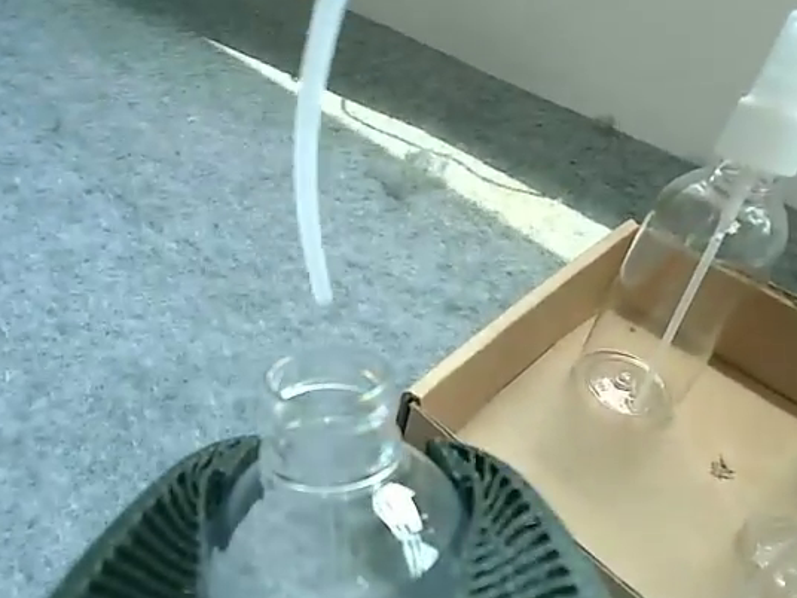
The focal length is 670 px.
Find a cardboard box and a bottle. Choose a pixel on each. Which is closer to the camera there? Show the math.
Cardboard box: pixel (656, 505), depth ≈ 22.9 cm
Bottle: pixel (335, 568), depth ≈ 10.0 cm
Compare the depths: 10.0 < 22.9
Answer: bottle
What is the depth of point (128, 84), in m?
0.42
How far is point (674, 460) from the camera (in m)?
0.24
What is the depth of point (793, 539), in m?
0.23
